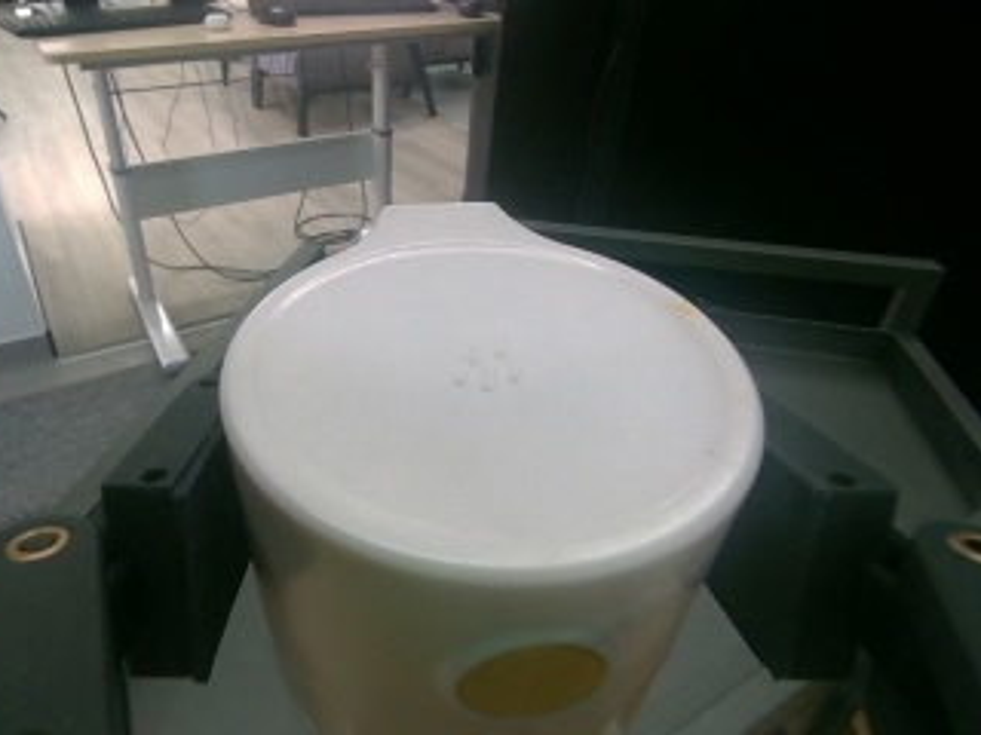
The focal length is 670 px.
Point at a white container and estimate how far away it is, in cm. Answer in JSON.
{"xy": [495, 421], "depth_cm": 6.5}
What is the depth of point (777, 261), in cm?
33.8
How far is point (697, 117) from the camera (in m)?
1.33
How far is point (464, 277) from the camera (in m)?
0.08
